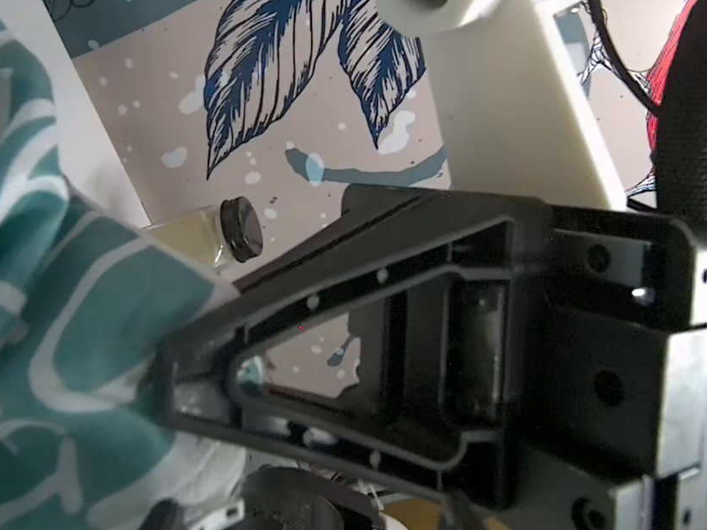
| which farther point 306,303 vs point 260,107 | Point 260,107 |
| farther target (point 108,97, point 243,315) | Point 108,97 |
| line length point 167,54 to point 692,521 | 487 millimeters |
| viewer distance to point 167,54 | 488 millimeters |
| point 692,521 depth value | 127 millimeters |
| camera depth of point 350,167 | 529 millimeters |
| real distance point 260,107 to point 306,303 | 424 millimeters |
